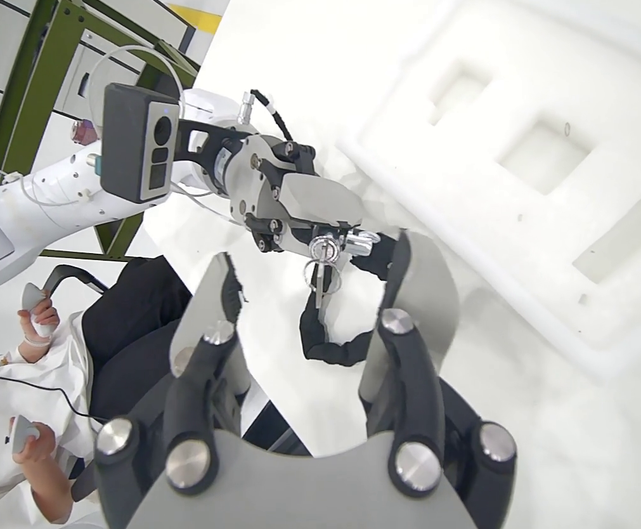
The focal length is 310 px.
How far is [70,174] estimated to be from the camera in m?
0.28

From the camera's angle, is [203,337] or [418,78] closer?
[203,337]

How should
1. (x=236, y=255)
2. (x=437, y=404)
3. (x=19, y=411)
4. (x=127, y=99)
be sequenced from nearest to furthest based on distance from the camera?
1. (x=437, y=404)
2. (x=127, y=99)
3. (x=236, y=255)
4. (x=19, y=411)

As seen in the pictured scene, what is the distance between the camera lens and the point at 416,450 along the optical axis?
0.196 feet

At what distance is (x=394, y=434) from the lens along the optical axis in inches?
2.55

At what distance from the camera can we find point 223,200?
47.7cm

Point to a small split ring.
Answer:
(313, 273)

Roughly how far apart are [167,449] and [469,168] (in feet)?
0.91

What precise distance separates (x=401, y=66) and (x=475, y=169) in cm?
12.4

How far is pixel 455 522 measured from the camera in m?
0.05

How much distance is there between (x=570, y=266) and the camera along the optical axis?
219mm

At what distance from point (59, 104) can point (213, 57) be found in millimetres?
1388

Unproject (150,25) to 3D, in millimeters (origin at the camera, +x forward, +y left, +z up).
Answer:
(1313, 801, 1123)

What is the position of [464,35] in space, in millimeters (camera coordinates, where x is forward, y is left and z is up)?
(259, -130, 207)

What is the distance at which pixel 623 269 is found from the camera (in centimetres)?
20.1

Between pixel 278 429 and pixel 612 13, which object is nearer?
pixel 612 13

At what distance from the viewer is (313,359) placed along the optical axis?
38.3 cm

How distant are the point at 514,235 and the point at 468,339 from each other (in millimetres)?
109
